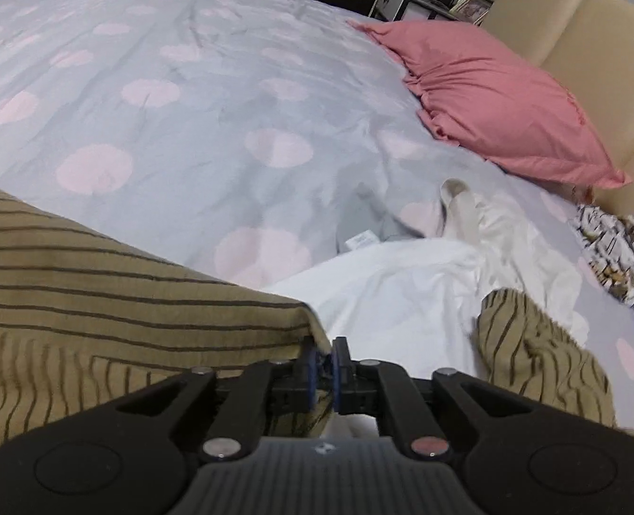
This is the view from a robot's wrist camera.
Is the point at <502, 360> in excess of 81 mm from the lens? yes
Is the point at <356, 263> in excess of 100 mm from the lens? yes
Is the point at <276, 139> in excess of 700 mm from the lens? no
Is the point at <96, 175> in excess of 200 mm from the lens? yes
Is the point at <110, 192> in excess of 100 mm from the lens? yes
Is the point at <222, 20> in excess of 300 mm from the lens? yes
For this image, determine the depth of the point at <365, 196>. 322 mm
